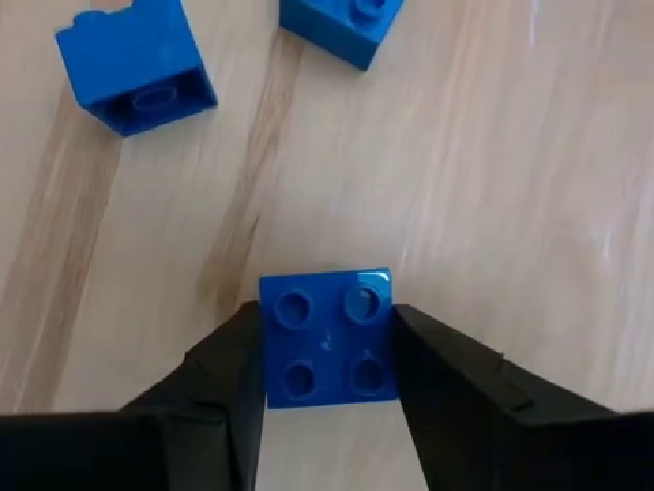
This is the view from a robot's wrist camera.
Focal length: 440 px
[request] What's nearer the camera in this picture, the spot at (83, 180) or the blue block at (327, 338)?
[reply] The nearer one is the blue block at (327, 338).
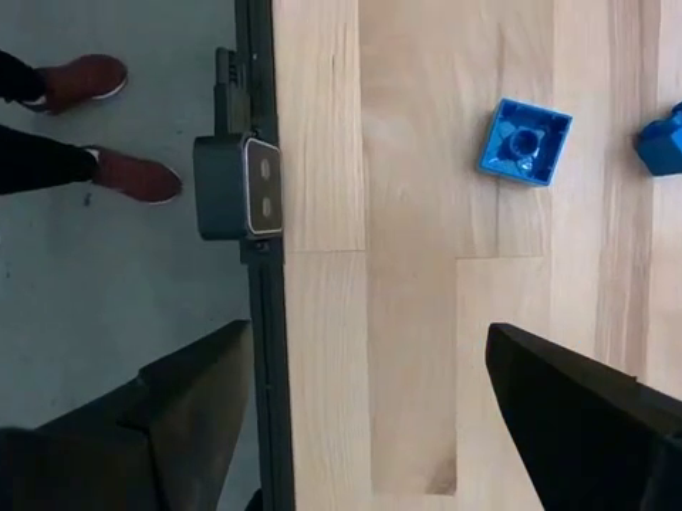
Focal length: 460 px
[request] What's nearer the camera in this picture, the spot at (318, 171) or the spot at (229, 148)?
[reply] The nearer one is the spot at (229, 148).
